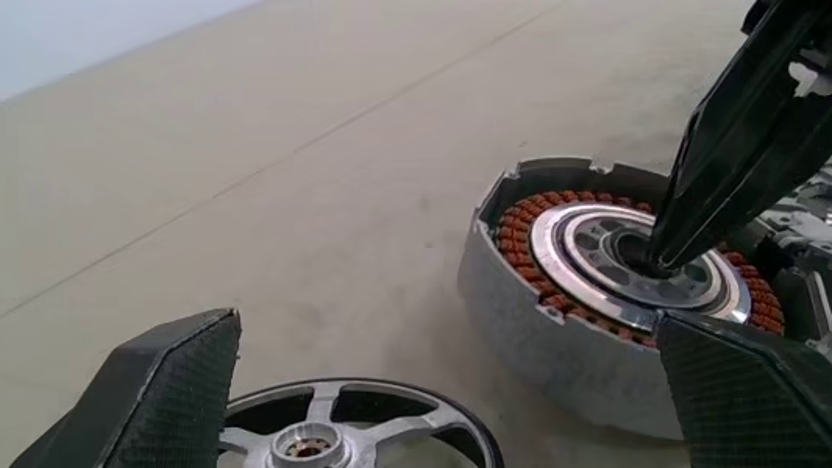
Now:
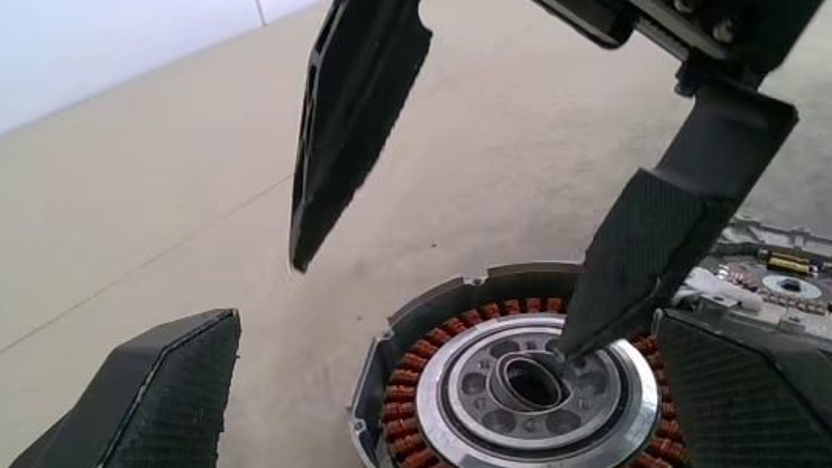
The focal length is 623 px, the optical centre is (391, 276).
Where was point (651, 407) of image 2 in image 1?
hidden
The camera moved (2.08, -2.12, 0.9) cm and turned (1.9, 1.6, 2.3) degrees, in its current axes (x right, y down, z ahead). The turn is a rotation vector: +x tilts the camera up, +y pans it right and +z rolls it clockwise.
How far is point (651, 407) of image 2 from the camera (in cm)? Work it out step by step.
In image 1: hidden, so can't triangulate
Depth by eye: about 14.9 cm
